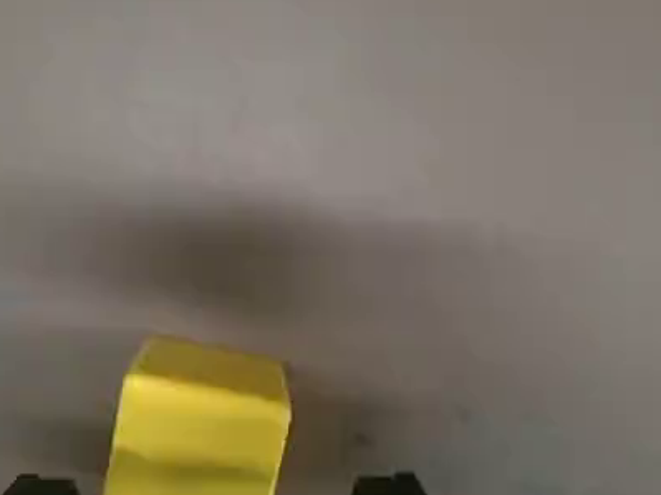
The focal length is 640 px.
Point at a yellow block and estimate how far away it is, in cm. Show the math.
Pixel: (196, 446)
Opposite edges: (113, 428), (282, 461)
Size in pixels = sqrt((282 - 113)**2 + (461 - 428)**2) = 172 px
Real size ~ 5.0 cm
Depth = focal length * real size / size in pixels = 640 * 5.0 / 172 = 18.6 cm
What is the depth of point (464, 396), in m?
0.238
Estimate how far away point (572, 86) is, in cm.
22.0
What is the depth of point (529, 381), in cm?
23.7
